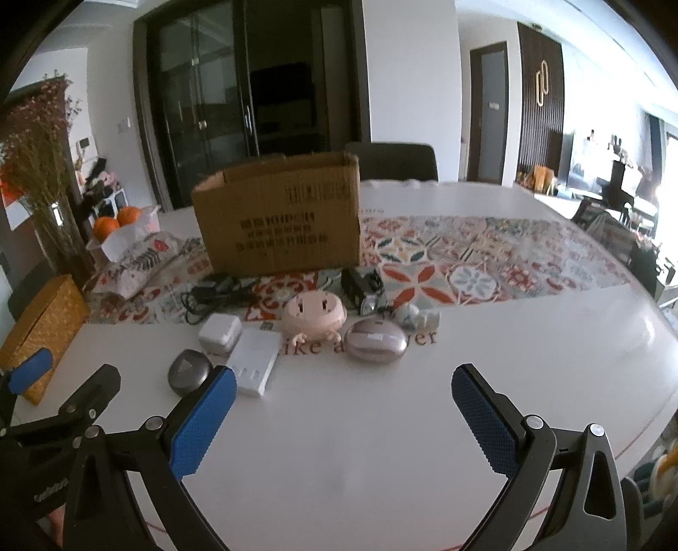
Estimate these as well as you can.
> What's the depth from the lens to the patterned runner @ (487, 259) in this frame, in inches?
approximately 15.6 inches
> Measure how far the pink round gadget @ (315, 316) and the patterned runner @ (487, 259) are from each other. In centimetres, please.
approximately 31.7 centimetres
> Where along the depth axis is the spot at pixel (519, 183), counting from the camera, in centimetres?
approximately 209.4 centimetres
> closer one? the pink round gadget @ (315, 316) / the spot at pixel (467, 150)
the pink round gadget @ (315, 316)
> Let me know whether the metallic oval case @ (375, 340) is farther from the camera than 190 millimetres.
yes
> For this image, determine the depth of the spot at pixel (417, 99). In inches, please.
approximately 47.8 inches
